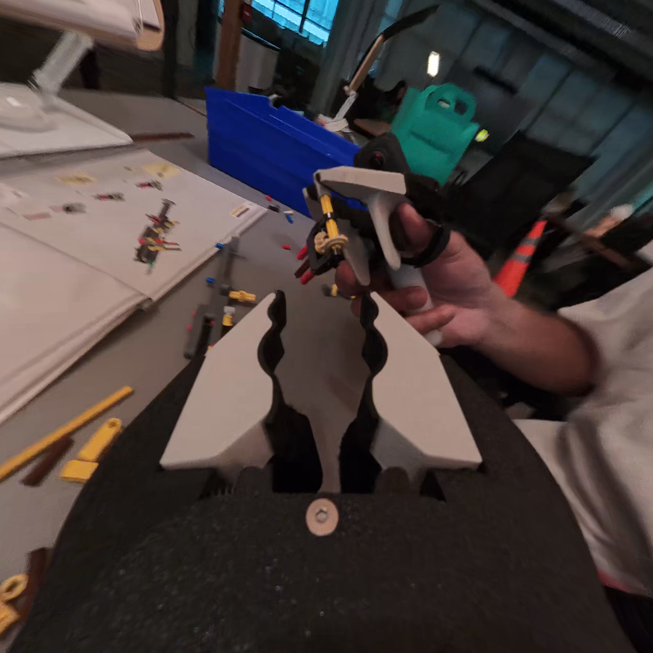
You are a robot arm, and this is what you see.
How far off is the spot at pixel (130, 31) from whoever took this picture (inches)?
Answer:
12.5
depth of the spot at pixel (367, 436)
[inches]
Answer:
8.4
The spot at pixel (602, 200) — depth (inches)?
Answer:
178.5
